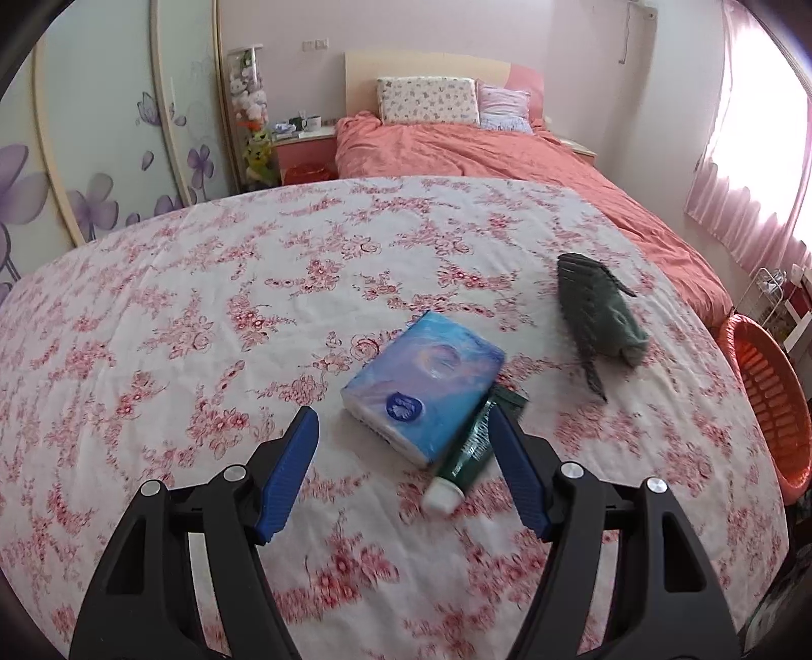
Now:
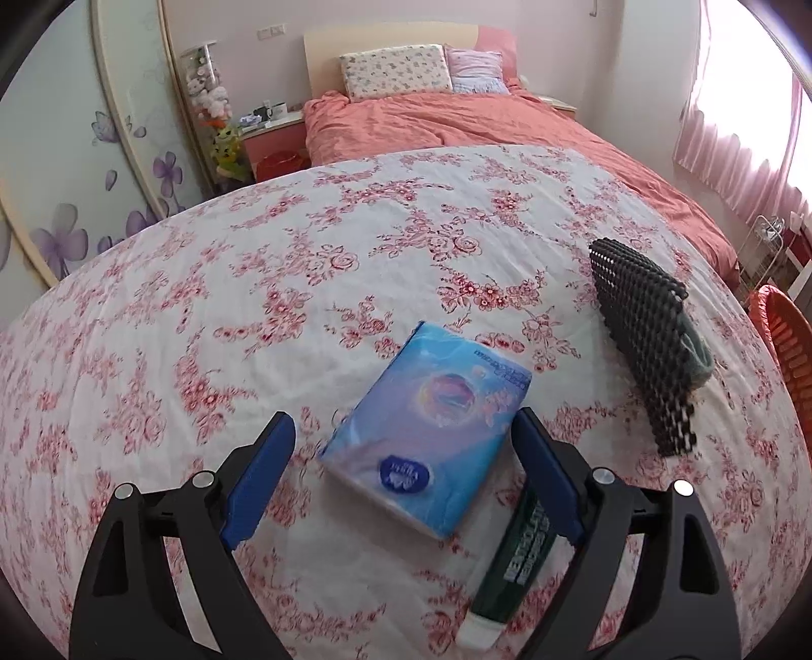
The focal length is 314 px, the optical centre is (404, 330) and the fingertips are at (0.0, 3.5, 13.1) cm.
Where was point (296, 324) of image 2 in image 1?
[331, 281]
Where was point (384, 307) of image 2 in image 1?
[396, 279]
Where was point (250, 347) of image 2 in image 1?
[294, 292]
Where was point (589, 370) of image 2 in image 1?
[542, 336]
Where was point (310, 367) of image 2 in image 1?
[339, 308]
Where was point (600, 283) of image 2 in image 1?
[561, 281]
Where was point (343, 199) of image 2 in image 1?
[373, 205]
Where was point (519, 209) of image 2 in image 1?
[509, 228]
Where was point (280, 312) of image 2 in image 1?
[320, 273]
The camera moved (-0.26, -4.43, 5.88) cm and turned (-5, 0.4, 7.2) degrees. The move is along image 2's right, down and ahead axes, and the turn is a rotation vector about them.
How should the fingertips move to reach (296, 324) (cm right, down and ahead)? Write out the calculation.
Match in image 1: (331, 281)
Lens distortion: small
Without the rotation = (331, 281) rotated by (5, -0.4, -7.2) degrees = (320, 262)
Shift in y = 262 - 324 = -62 px
Pixels from centre = 262 - 330 = -68 px
Depth = (focal length * move down - pixels from centre * move ahead) / shift = (314 * (-4.43) - (-68) * 5.88) / (-62) = (-1391.02 - (-399.84)) / (-62) = -991.18 / (-62) = 16.0 cm
Right of the camera ~ -5.8 cm
Down from the camera ~ -0.4 cm
Offset = (right, down, depth) - fingertips = (-5.8, -0.4, 16.0) - (0.0, 3.5, 13.1) = (-5.8, -3.9, 2.9) cm
If I closed now, would that point be between the fingertips? no
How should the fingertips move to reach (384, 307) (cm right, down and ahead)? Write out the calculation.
Match in image 1: (396, 279)
Lens distortion: small
Without the rotation = (396, 279) rotated by (5, -0.4, -7.2) degrees = (385, 252)
Shift in y = 252 - 307 = -55 px
Pixels from centre = 252 - 330 = -78 px
Depth = (focal length * move down - pixels from centre * move ahead) / shift = (314 * (-4.43) - (-78) * 5.88) / (-55) = (-1391.02 - (-458.64)) / (-55) = -932.38 / (-55) = 17.0 cm
Right of the camera = (x - centre x) * depth / focal length = (384 - 404) * 17.0 / 314 = -1.1 cm
Down from the camera = (y - centre y) * depth / focal length = (307 - 330) * 17.0 / 314 = -1.2 cm
Offset = (right, down, depth) - fingertips = (-1.1, -1.2, 17.0) - (0.0, 3.5, 13.1) = (-1.1, -4.7, 3.9) cm
If I closed now, would that point be between the fingertips? no
